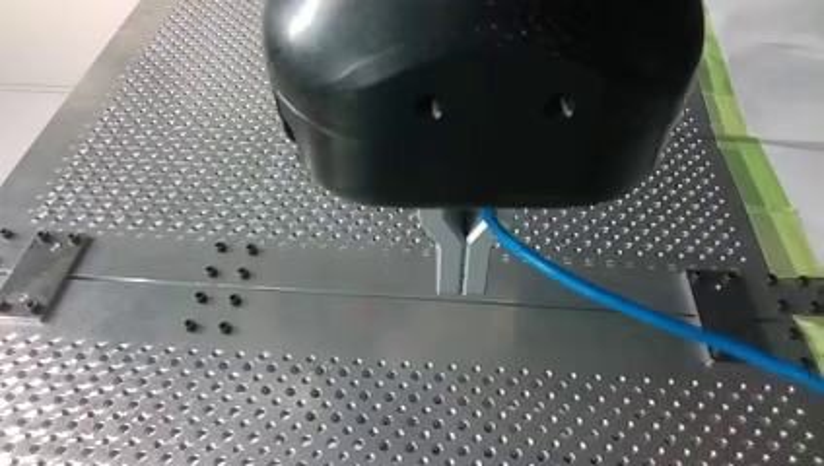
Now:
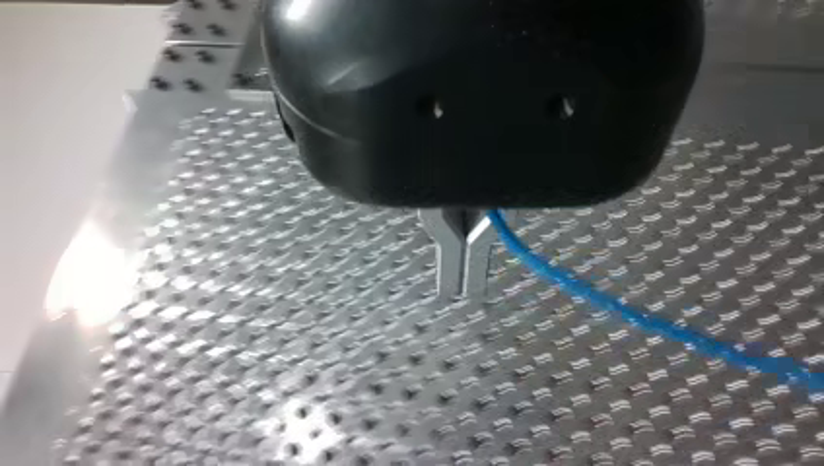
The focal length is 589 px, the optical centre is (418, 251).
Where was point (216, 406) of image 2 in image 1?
out of view
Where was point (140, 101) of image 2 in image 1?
out of view
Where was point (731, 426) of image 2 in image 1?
out of view
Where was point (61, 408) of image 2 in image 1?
out of view
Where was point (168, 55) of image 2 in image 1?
out of view
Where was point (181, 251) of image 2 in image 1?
out of view
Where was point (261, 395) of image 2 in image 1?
out of view
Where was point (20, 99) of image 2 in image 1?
out of view
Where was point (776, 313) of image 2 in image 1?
out of view
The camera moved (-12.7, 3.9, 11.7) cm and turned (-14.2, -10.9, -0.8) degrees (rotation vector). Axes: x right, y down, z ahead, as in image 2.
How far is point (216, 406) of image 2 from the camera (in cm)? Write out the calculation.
In image 1: out of view, so can't triangulate
Estimated depth ≈ 34.5 cm
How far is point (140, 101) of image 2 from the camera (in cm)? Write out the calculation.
In image 1: out of view, so can't triangulate
Estimated depth ≈ 46.7 cm
